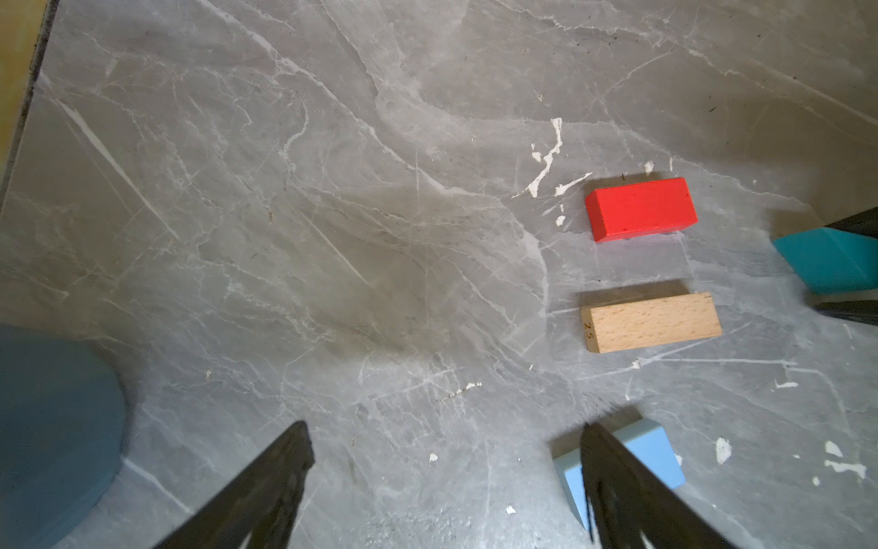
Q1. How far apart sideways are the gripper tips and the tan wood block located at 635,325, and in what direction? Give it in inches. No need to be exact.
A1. right 4 inches

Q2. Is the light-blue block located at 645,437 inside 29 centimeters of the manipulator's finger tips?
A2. yes

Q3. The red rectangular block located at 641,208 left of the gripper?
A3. no

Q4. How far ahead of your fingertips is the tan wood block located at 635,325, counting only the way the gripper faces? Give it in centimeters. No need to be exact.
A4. 8 centimeters

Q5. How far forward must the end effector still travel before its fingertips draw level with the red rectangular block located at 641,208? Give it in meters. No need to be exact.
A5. 0.12 meters

